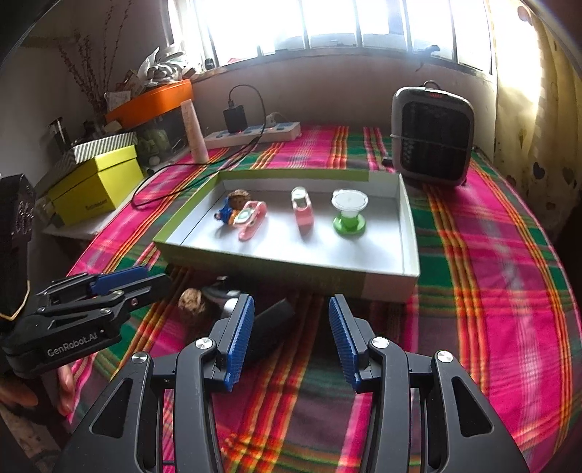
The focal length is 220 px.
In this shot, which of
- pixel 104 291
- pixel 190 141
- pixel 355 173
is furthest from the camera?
pixel 190 141

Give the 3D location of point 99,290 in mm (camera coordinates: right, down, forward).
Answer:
(-158, 39, 134)

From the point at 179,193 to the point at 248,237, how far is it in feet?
0.679

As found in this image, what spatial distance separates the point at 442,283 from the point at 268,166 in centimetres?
30.7

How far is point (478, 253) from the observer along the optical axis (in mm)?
169

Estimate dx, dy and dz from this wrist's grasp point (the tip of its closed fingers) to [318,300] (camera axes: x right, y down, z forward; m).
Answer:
(0.022, 0.008, 0.041)

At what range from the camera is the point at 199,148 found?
16.34 inches

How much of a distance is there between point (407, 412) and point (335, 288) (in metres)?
0.120

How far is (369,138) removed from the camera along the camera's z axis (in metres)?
0.422

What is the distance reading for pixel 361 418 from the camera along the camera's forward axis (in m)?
0.101

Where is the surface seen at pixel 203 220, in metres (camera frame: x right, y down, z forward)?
(-0.109, -0.030, 0.271)

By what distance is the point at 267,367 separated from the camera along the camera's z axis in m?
0.137

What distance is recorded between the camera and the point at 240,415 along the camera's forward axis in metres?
0.112

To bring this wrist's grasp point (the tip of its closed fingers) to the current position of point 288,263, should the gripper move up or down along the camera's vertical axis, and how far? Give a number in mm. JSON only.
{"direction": "up", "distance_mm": 23}

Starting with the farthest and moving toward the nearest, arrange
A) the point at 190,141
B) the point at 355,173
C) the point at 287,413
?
the point at 190,141, the point at 355,173, the point at 287,413

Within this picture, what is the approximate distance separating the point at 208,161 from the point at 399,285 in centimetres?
44.3

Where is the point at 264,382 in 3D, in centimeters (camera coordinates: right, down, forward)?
(-1.6, 9.3, 12.9)

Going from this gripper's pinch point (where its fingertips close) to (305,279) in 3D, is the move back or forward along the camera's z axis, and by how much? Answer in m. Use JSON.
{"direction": "forward", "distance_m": 0.035}

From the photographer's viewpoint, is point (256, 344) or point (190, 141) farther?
point (190, 141)

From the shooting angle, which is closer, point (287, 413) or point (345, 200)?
point (287, 413)

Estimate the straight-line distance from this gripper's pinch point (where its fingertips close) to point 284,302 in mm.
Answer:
16

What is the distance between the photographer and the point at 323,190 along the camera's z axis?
27.0 centimetres

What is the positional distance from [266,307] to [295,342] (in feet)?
0.127

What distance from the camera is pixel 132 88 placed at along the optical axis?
1.236 ft

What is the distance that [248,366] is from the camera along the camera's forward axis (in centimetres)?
13.8

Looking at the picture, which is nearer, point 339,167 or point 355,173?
point 355,173

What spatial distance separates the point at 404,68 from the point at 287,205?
1.703ft
